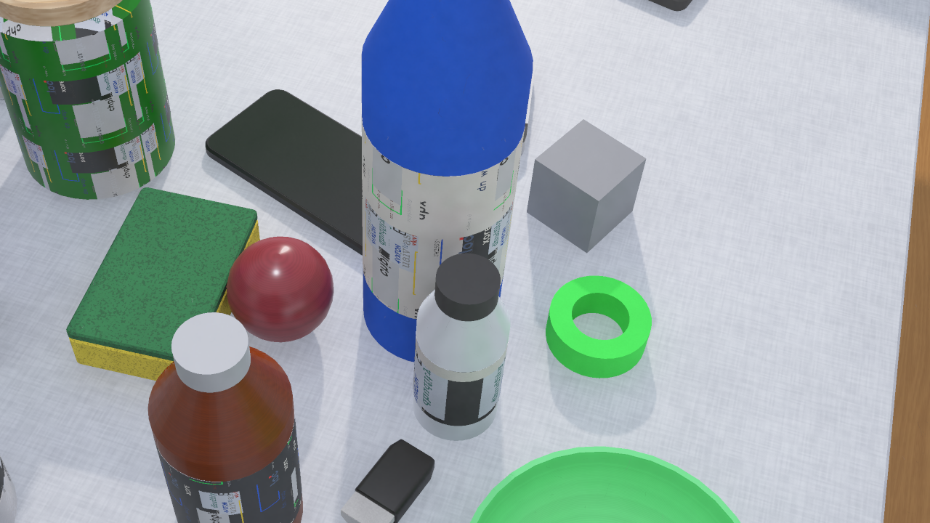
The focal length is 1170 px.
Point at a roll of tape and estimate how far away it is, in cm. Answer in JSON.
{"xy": [587, 348], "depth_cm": 62.9}
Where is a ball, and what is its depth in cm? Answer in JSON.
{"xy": [280, 289], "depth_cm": 60.1}
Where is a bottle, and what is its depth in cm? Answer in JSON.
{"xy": [226, 428], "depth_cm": 47.6}
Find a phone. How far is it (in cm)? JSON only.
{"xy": [297, 161], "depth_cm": 71.6}
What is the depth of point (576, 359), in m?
0.633
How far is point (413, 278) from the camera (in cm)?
58.2
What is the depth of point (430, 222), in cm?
54.7
